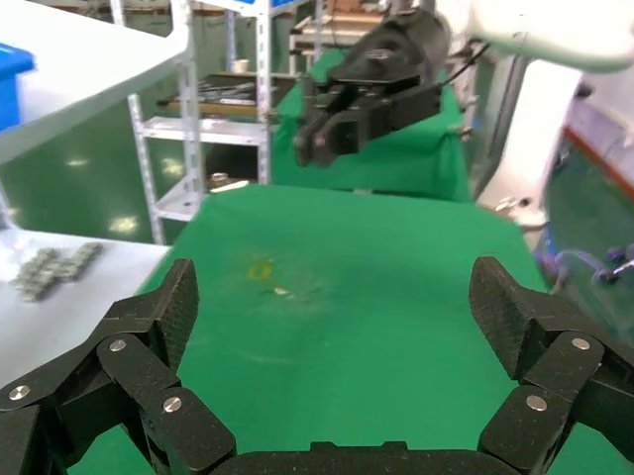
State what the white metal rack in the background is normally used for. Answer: It is used for storing and holding items on its shelves.
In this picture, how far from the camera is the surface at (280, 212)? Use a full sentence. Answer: The distance between the lens and the surface at (280, 212) is 82.7 centimeters.
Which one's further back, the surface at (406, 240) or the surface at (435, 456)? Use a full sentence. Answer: Between the surface at (406, 240) and the surface at (435, 456), the one lying at greater depth is the surface at (406, 240).
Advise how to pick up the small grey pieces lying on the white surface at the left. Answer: Grip them gently, one at a time.
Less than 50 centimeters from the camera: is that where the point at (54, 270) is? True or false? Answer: False
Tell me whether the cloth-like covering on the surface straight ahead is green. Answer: Yes, it is green.
